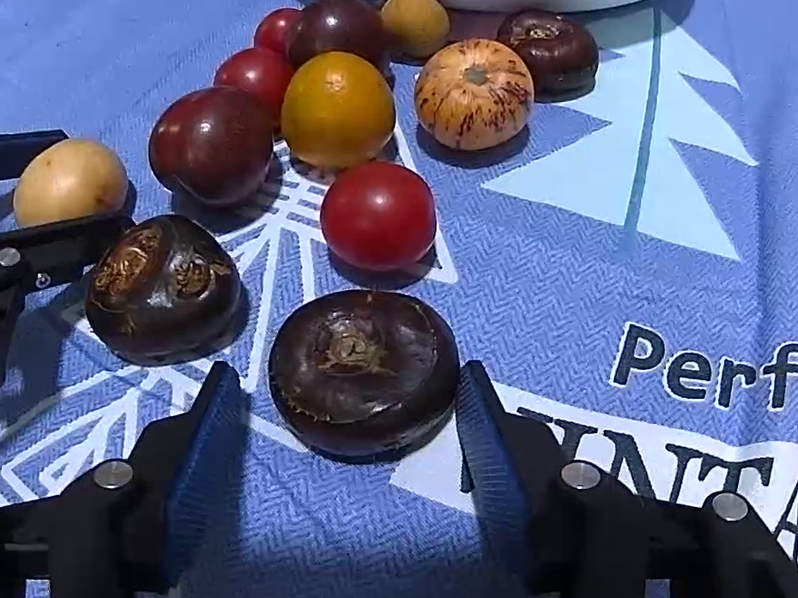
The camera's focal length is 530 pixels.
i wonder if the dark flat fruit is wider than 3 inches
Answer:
No
